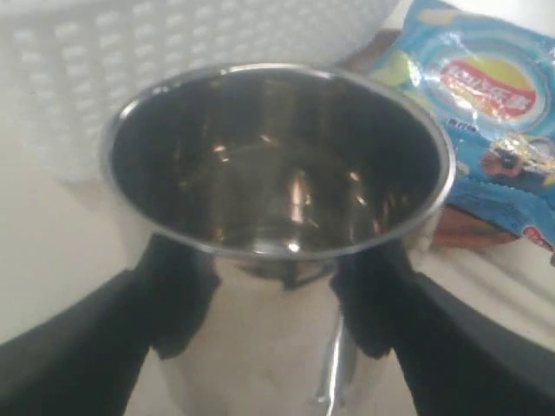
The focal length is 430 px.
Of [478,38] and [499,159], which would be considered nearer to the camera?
[499,159]

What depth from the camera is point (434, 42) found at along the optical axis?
0.771ft

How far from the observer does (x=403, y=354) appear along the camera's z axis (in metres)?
0.11

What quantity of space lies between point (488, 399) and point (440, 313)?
0.070 feet

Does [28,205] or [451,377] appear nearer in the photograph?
[451,377]

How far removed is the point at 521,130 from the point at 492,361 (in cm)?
16.7

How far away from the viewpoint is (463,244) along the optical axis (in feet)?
0.71

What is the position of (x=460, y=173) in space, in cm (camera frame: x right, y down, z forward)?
(8.6, -0.7, 20.2)

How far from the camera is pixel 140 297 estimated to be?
0.345 ft

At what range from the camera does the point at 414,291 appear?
10.2cm

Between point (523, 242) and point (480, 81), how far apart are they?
0.09 m

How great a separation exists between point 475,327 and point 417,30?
20.3cm

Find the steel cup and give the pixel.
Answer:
[277, 165]

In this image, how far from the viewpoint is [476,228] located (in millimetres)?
217

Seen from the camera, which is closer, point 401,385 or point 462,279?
point 401,385

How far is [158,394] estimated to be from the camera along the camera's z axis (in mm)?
168

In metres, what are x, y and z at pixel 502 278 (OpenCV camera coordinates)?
(0.112, 0.045, 0.214)

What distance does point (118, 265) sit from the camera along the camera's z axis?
0.20 m
